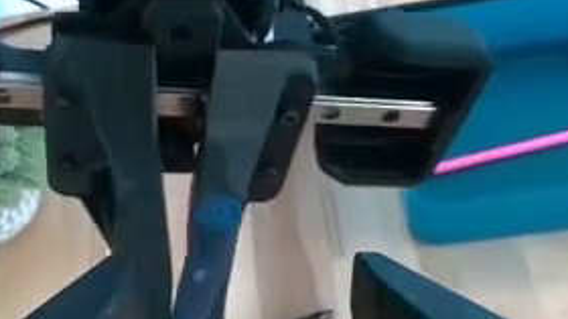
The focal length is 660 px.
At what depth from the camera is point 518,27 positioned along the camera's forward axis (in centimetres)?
58.5

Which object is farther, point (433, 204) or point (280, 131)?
point (433, 204)

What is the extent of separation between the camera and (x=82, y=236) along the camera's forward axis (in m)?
0.53

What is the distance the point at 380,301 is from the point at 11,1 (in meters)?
0.76

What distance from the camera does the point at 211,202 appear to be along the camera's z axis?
161mm

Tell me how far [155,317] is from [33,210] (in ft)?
1.38

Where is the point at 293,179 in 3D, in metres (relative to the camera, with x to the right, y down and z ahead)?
(0.005, 0.017, 0.553)

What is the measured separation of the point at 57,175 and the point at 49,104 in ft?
0.08

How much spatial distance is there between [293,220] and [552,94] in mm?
243

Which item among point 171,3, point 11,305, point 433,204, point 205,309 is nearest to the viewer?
point 205,309

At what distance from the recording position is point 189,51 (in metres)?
0.19

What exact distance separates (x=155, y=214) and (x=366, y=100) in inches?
3.29

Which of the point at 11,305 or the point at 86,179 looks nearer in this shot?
the point at 86,179

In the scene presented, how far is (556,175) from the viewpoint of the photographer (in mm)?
536

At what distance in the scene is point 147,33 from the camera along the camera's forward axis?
18.5cm

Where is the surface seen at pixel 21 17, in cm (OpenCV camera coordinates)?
(-30.1, -16.3, 71.8)

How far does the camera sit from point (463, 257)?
1.639ft

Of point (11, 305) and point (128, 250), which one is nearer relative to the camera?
point (128, 250)

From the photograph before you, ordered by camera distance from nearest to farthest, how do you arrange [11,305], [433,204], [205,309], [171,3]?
1. [205,309]
2. [171,3]
3. [433,204]
4. [11,305]

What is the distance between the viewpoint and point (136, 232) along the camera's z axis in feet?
0.53

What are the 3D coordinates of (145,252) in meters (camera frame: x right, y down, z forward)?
(-0.035, 0.023, 0.160)

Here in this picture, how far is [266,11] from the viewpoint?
201 millimetres

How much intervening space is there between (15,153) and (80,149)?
0.33m
